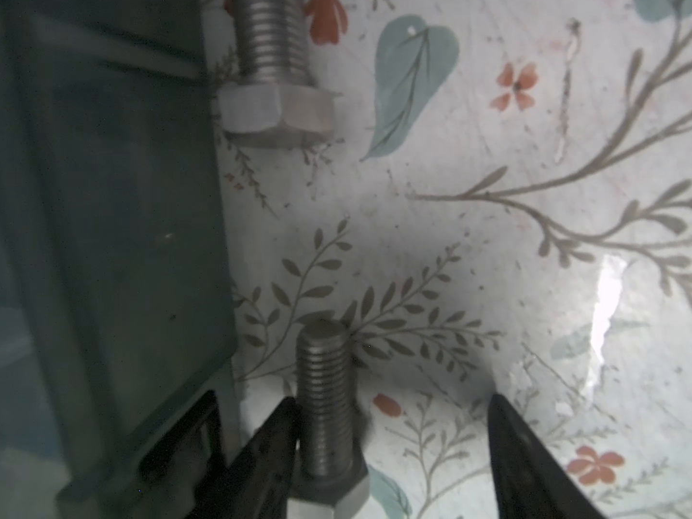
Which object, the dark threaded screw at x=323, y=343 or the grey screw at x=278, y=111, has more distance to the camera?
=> The dark threaded screw is deeper.
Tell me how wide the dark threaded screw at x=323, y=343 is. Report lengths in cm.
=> Roughly 1.6 centimetres.
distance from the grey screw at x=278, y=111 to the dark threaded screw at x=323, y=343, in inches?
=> Straight line: 2.2 inches.
